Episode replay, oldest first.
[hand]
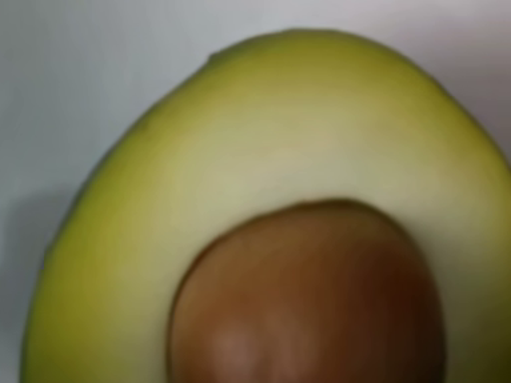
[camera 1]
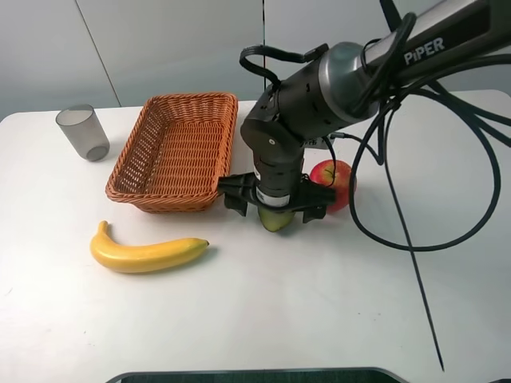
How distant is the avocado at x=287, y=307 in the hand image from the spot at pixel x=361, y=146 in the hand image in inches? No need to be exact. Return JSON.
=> {"value_in": 1}
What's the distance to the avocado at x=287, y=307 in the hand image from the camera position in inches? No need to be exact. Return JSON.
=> {"value_in": 4}
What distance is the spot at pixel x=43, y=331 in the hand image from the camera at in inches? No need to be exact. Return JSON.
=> {"value_in": 4}
